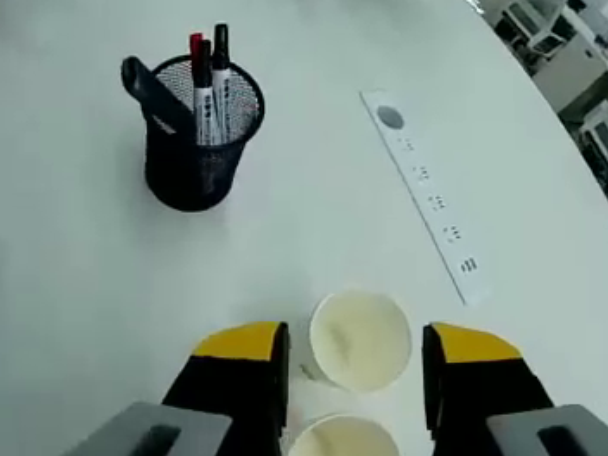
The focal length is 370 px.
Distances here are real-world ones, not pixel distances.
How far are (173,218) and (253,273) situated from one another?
3.04 inches

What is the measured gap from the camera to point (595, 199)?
0.481m

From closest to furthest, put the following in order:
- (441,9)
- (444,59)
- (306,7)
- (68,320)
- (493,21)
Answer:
1. (68,320)
2. (306,7)
3. (444,59)
4. (441,9)
5. (493,21)

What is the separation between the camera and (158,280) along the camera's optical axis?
0.859 feet

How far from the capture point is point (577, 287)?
39.1cm

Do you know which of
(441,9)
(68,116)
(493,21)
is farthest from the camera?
(493,21)

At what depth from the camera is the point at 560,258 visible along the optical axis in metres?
0.399

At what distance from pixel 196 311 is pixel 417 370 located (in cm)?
18.9

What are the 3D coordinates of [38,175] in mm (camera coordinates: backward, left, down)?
(-253, 232, -32)

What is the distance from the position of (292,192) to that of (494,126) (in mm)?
329

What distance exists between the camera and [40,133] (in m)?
0.264

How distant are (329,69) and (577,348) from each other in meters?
0.473

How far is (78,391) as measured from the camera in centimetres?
21.1

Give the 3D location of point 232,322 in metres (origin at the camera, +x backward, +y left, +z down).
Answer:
(-0.268, 0.055, 0.073)

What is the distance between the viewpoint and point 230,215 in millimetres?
298

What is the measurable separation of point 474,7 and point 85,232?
2.614ft

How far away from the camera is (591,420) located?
49 millimetres

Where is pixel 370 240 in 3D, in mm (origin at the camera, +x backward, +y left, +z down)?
(-328, -60, 12)

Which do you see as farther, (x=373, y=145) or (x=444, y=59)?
(x=444, y=59)

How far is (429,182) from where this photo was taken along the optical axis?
0.375 m

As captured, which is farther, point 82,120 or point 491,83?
point 491,83

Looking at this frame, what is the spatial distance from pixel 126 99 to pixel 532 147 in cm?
54.8

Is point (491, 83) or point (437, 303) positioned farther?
point (491, 83)
